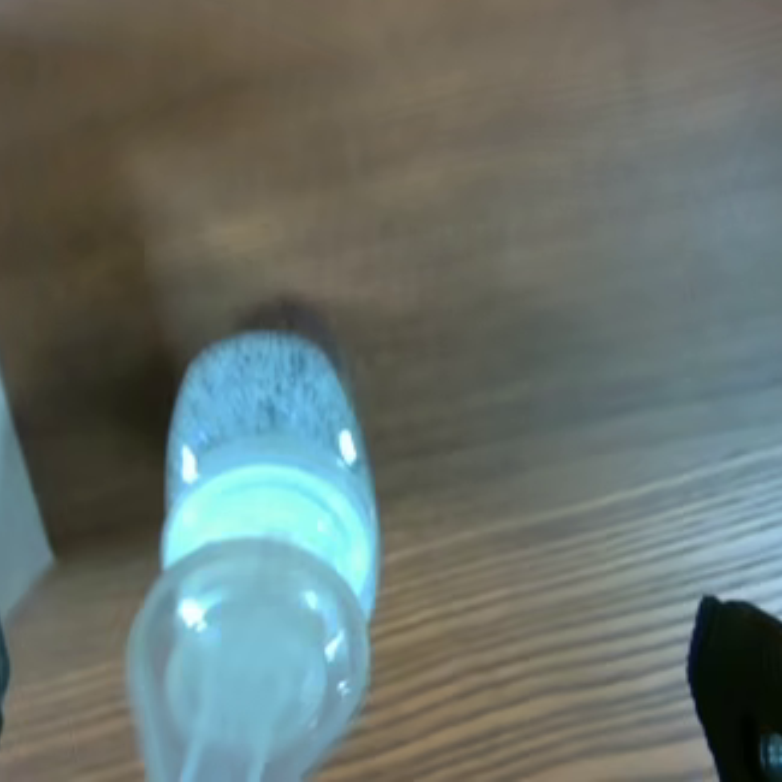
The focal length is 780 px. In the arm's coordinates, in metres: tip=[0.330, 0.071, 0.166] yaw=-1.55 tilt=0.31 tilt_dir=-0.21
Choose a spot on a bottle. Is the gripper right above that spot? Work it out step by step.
Bottle: at (249, 636)
Spot straight below the gripper: (331, 382)
Offset right in the picture ≈ -0.017 m
Offset up in the picture ≈ -0.018 m
Picture right, in the arm's axes = (cos(yaw), sin(yaw)) = (cos(-1.55), sin(-1.55)) = (0.021, -1.000)
Picture up, in the arm's axes = (-sin(yaw), cos(yaw)) = (1.000, 0.021)
Move = offset right × picture right + offset up × picture up = -0.017 × (0.021, -1.000) + (-0.018) × (1.000, 0.021) = (-0.018, 0.017) m
New position = tip + move = (0.330, 0.071) + (-0.018, 0.017) = (0.312, 0.088) m
Length of the move = √((-0.018)² + 0.017²) = 0.025 m
Lined up (within 0.02 m)? 0.025 ≥ 0.02, so no
